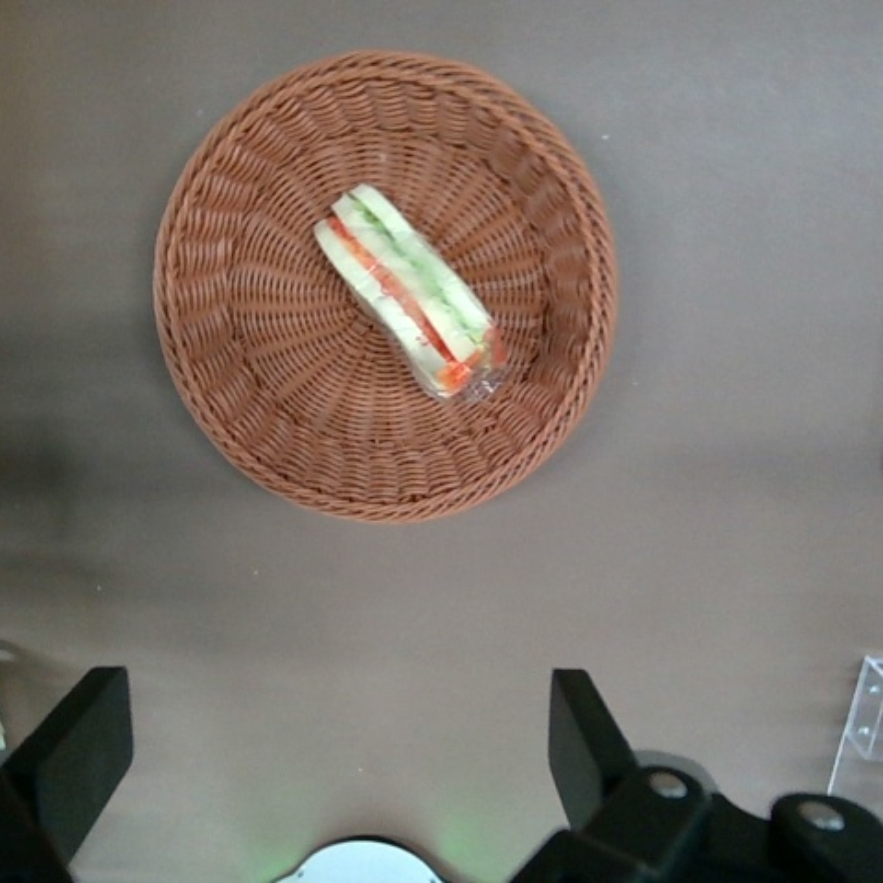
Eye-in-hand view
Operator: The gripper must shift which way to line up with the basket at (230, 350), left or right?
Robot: left
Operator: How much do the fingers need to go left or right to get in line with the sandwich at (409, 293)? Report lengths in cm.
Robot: 2.0 cm to the right
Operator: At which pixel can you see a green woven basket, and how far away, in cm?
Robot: not visible
